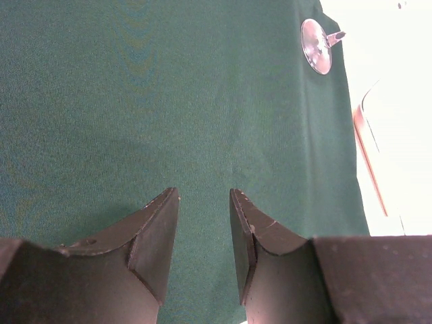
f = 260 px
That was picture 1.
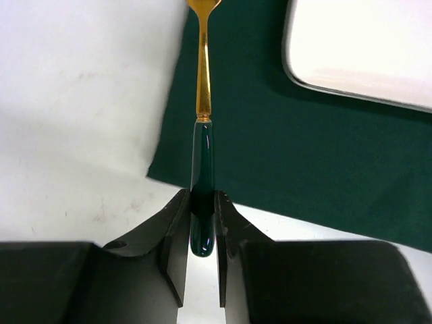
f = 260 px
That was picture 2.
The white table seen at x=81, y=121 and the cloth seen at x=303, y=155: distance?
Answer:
It comes to 19.6 cm.
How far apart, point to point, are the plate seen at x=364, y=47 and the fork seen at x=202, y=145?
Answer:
About 16.2 cm, straight-line.
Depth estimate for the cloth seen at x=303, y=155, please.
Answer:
Its depth is about 22.8 cm.
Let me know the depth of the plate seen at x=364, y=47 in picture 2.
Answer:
I'd say 20.6 cm.
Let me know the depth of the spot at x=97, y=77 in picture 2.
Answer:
About 22.3 cm.
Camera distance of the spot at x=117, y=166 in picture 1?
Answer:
Close to 16.8 cm.
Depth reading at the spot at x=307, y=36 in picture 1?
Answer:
Around 32.8 cm.
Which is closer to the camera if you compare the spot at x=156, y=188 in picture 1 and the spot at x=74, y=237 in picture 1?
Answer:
the spot at x=74, y=237 in picture 1
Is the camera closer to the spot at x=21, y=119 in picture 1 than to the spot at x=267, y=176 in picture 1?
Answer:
yep
